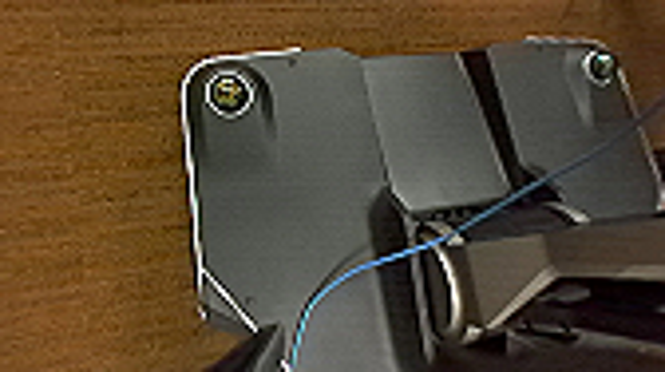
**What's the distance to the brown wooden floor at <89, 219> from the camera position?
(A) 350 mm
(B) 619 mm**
B

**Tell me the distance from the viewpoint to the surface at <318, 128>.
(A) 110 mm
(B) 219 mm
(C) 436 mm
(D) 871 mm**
C

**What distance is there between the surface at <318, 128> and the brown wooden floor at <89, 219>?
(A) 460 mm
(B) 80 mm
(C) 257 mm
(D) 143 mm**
A

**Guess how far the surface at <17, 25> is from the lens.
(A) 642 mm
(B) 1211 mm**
A

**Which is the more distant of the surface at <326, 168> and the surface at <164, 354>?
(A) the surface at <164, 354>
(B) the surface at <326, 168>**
A

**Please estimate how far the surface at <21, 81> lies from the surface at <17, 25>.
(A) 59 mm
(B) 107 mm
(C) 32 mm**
B

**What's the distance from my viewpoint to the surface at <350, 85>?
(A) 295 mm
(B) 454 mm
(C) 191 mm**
B

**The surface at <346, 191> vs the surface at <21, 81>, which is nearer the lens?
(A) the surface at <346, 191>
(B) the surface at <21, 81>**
A

